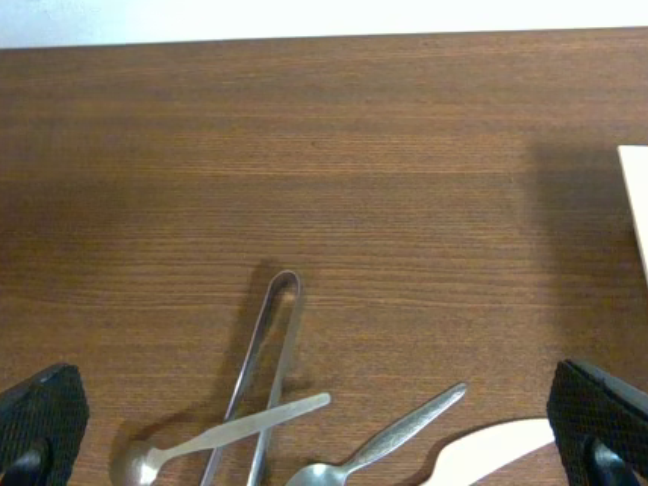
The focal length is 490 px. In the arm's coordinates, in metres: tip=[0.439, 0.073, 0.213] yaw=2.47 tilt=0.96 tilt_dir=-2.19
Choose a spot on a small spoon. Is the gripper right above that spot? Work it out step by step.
Small spoon: at (405, 427)
Spot straight below the gripper: (347, 451)
Offset right in the picture ≈ 0.034 m
Offset up in the picture ≈ 0.013 m
Picture right, in the arm's axes = (cos(yaw), sin(yaw)) = (cos(2.47), sin(2.47)) = (-0.783, 0.622)
Picture up, in the arm's axes = (-sin(yaw), cos(yaw)) = (-0.622, -0.783)
Move = offset right * picture right + offset up * picture up = 0.034 * (-0.783, 0.622) + 0.013 * (-0.622, -0.783) = (-0.035, 0.011) m
New position = tip + move = (0.439, 0.073) + (-0.035, 0.011) = (0.404, 0.084) m
Length of the move = sqrt((-0.035)^2 + 0.011^2) = 0.037 m
Lined up (within 0.02 m)? 0.037 >= 0.02, so no
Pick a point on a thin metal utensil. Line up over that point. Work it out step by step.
Thin metal utensil: at (286, 279)
Spot straight below the gripper: (347, 451)
Offset right in the picture ≈ -0.040 m
Offset up in the picture ≈ 0.108 m
Picture right, in the arm's axes = (cos(yaw), sin(yaw)) = (cos(2.47), sin(2.47)) = (-0.783, 0.622)
Picture up, in the arm's axes = (-sin(yaw), cos(yaw)) = (-0.622, -0.783)
Move = offset right * picture right + offset up * picture up = -0.040 * (-0.783, 0.622) + 0.108 * (-0.622, -0.783) = (-0.036, -0.109) m
New position = tip + move = (0.439, 0.073) + (-0.036, -0.109) = (0.403, -0.036) m
Length of the move = sqrt((-0.036)^2 + (-0.109)^2) = 0.115 m
Lined up to begin with (within 0.02 m)? 0.115 >= 0.02, so no
